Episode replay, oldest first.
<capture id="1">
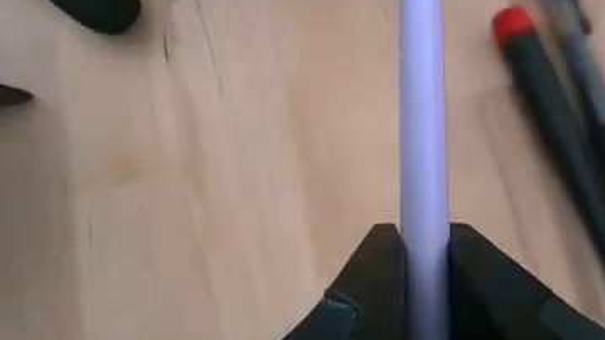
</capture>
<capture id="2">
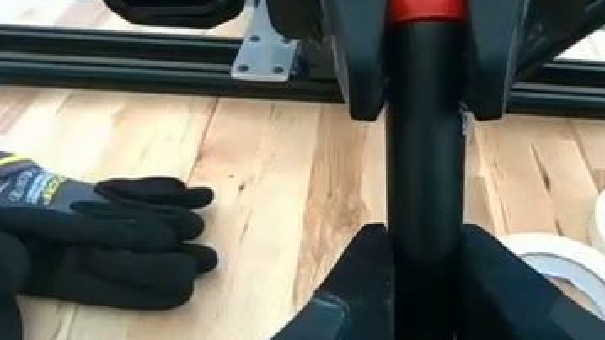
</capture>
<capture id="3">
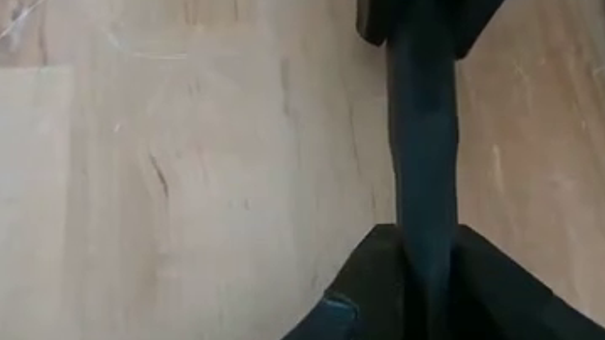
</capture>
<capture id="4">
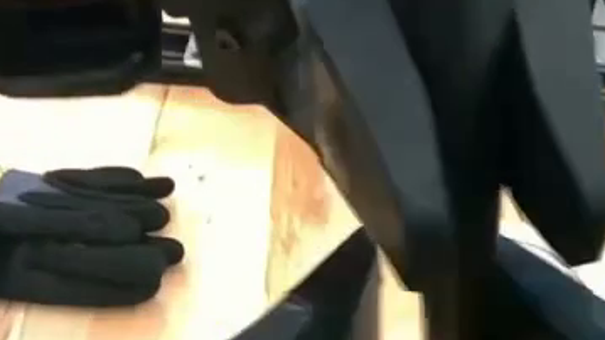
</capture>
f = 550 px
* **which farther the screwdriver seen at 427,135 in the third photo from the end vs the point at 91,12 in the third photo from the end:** The point at 91,12 in the third photo from the end
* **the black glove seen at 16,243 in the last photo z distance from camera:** 12.3 inches
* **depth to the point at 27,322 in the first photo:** 8.5 inches
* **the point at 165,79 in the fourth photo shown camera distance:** 18.8 inches
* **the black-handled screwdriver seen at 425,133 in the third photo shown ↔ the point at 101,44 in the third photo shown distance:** 3.0 inches
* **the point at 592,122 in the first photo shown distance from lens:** 6.5 inches
